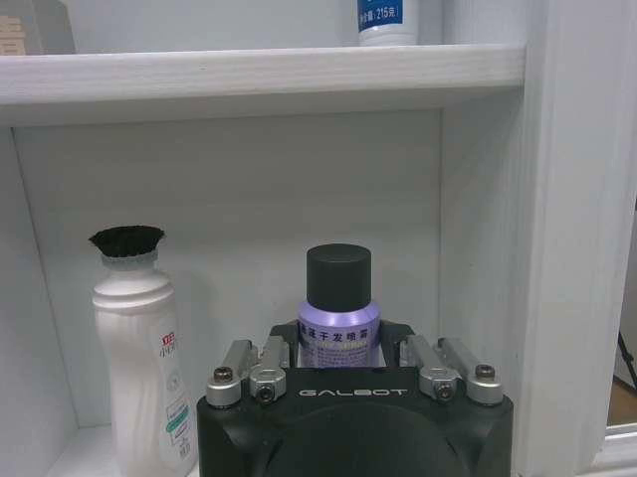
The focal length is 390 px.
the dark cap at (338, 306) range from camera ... 195mm.
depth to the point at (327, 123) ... 245mm.
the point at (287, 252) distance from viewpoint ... 261mm.
